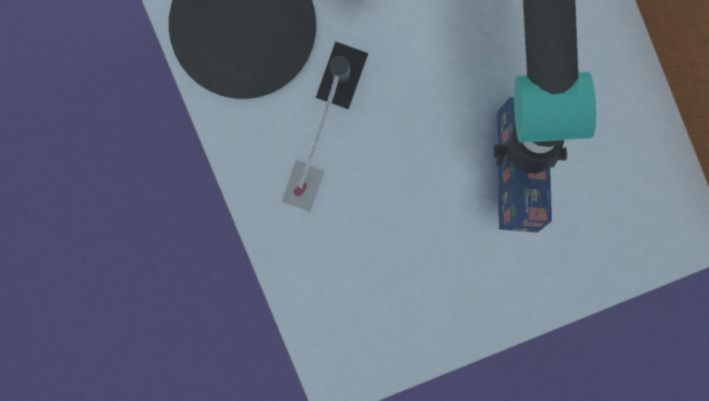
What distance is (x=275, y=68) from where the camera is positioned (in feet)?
7.868

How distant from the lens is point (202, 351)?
312.4cm

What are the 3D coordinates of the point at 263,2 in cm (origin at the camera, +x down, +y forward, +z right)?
(-35.8, 239.7, -16.4)

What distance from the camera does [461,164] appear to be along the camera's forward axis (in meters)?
2.419

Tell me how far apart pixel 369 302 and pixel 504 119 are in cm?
43.1

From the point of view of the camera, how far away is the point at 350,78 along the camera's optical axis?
2.394 m

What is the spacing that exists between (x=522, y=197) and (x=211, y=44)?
25.12 inches

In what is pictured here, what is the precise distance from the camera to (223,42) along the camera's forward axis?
2402 millimetres

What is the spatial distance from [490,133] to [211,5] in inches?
21.87

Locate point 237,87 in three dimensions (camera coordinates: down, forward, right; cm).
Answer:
(-20.4, 239.7, -21.2)

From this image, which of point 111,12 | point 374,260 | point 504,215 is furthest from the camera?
point 111,12

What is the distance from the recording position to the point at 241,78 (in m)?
2.400

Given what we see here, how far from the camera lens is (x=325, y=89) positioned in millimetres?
2396

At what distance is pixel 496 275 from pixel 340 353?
0.319 m

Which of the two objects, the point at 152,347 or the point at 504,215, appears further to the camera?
the point at 152,347

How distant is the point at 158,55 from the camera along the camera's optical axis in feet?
10.113

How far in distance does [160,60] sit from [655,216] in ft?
4.093

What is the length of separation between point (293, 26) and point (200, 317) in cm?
96.5

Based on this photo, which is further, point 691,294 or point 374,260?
point 691,294

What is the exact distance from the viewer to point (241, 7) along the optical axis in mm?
2398

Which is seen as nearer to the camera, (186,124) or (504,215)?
(504,215)

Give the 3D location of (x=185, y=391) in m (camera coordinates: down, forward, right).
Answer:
(0.450, 3.129, -0.398)

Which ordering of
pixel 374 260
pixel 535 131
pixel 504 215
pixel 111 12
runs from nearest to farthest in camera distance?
pixel 535 131 < pixel 504 215 < pixel 374 260 < pixel 111 12
